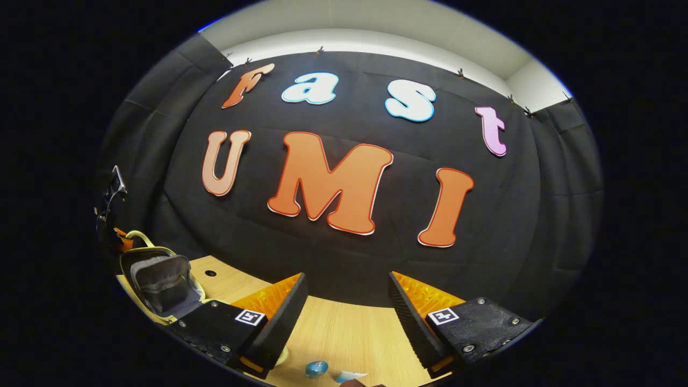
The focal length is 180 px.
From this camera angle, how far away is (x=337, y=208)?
20.49 inches

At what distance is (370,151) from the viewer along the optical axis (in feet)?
1.697

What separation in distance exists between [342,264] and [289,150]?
46.6 centimetres

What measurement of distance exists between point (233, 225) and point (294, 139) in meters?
0.433

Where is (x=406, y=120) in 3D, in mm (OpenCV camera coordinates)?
(213, -312, 522)

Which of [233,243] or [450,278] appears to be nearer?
[450,278]

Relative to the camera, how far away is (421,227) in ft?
1.661

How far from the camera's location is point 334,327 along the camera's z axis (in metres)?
0.423

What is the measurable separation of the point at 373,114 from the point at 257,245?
2.241 ft

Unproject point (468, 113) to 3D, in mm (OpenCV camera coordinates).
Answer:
(515, -404, 501)

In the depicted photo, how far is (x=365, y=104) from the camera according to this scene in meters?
0.539

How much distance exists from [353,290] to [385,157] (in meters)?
0.537

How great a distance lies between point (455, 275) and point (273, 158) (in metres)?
0.835

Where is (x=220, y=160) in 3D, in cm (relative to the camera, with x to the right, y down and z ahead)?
(-51.7, -17.6, 55.3)

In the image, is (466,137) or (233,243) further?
(233,243)

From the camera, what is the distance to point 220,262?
1.946 feet

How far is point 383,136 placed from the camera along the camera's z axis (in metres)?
0.524

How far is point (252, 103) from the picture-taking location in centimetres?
57.5

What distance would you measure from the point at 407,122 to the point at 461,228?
46.2cm

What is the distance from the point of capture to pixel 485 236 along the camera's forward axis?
1.605 ft
